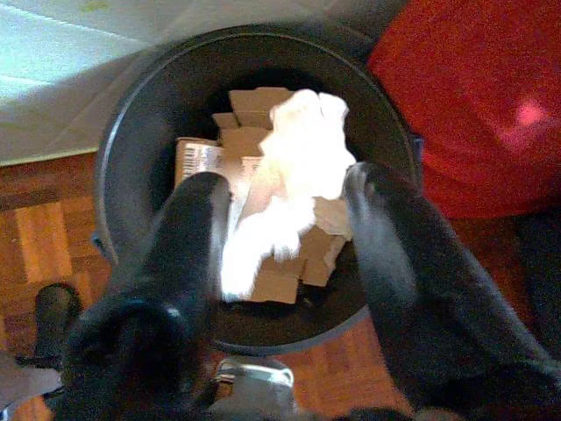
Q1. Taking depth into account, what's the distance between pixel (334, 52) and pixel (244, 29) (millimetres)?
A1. 87 mm

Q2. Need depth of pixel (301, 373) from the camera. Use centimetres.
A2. 58.6 cm

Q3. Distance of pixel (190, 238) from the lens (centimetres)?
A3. 6.6 cm

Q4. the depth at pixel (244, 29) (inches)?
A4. 12.8 in

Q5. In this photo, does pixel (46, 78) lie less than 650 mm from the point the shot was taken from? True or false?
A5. True

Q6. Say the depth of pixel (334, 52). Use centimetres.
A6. 33.1 cm

